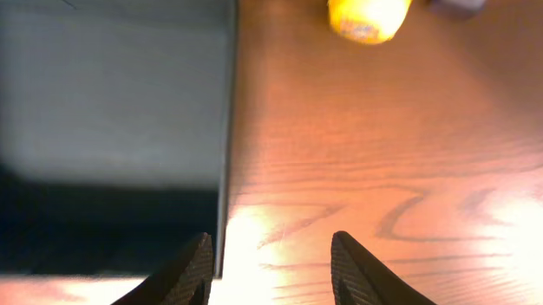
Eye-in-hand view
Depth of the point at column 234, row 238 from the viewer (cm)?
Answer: approximately 27.0 cm
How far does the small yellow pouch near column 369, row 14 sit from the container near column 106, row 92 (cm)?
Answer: approximately 21.8 cm
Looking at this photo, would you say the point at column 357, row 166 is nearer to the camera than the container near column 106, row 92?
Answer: no
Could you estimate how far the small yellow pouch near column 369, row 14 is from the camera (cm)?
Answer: approximately 20.1 cm
